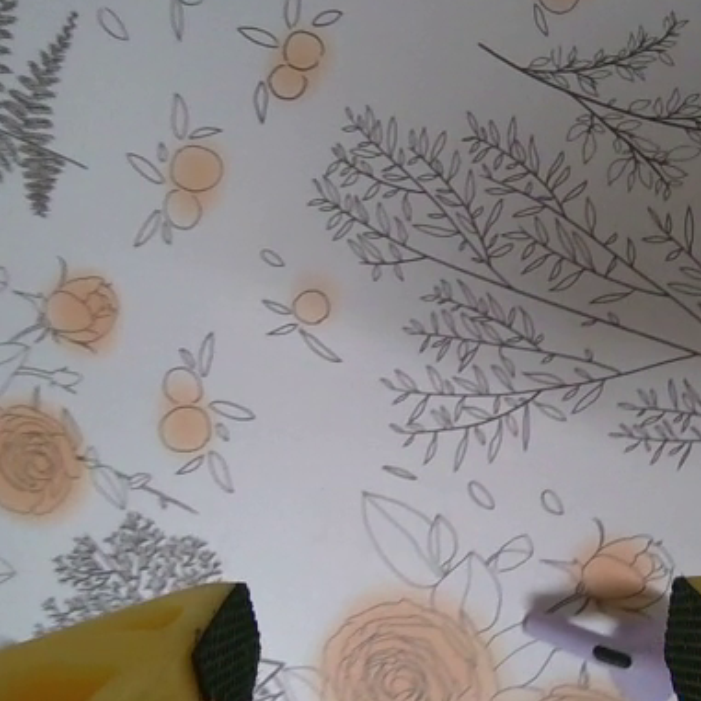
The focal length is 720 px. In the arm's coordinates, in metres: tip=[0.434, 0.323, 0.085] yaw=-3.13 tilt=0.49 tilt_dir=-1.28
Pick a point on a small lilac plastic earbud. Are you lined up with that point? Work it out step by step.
Small lilac plastic earbud: pixel (630, 652)
Spot straight below the gripper: (503, 509)
Error right in the picture ≈ 0.027 m
Error up in the picture ≈ -0.031 m
Picture right, in the arm's axes = (cos(yaw), sin(yaw)) = (cos(-3.13), sin(-3.13)) = (-1.000, -0.012)
Picture up, in the arm's axes = (-sin(yaw), cos(yaw)) = (0.012, -1.000)
Move = error right × picture right + error up × picture up = 0.027 × (-1.000, -0.012) + (-0.031) × (0.012, -1.000) = (-0.027, 0.031) m
New position = tip + move = (0.434, 0.323) + (-0.027, 0.031) = (0.407, 0.354) m
Distance to move = √((-0.027)² + 0.031²) = 0.041 m
Lined up (within 0.02 m)? 0.041 ≥ 0.02, so no
